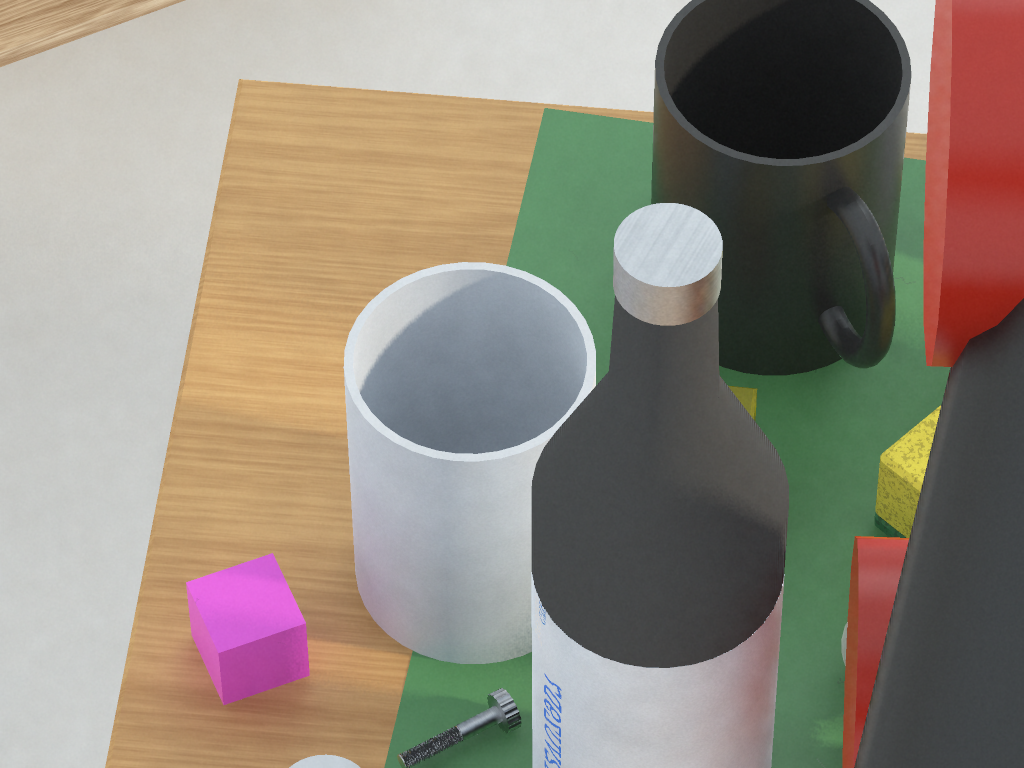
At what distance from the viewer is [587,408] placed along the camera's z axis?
1.347 meters

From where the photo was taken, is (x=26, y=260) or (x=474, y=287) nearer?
(x=474, y=287)

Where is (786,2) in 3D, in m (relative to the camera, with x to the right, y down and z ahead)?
(0.094, -0.131, 1.606)

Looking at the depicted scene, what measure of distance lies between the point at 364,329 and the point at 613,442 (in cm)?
19.5

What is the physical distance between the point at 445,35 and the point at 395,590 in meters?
1.409

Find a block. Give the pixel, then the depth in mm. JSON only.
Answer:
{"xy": [248, 628], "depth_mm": 1535}

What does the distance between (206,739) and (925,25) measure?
146.8 cm

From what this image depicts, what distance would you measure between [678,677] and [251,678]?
212mm

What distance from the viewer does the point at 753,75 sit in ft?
5.364

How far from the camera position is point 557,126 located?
1707mm

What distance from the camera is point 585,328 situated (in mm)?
1505

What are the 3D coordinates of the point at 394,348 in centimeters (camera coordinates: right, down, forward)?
(-3.9, -1.2, 153.7)

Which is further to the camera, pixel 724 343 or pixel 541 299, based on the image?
pixel 724 343

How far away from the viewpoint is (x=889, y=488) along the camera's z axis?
1.572m

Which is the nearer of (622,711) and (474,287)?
(622,711)

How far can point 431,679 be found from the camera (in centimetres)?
155.9

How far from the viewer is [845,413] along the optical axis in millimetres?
1626

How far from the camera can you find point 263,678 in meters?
1.551
